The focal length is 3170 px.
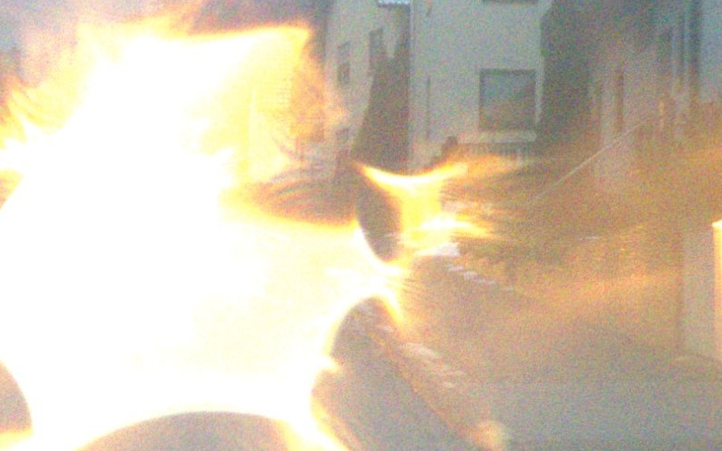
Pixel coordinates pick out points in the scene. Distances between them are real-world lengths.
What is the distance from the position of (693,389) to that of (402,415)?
2393mm

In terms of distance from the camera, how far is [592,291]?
34.1 meters

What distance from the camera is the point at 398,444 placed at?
1864cm

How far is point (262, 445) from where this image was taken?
1822 centimetres

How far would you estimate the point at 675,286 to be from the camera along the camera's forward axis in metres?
27.2

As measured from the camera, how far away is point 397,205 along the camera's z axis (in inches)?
2746

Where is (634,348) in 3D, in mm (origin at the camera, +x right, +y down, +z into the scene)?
(2341, 1048, 27173)

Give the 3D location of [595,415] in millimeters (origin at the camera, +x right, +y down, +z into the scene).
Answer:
(1459, 1173, 19700)

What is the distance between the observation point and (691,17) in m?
40.6

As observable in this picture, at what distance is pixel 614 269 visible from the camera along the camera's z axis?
32.4 meters

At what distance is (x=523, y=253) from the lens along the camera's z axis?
44.4 metres

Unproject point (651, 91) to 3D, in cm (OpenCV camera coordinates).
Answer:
(409, -189, 4470)

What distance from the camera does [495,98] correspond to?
68658mm
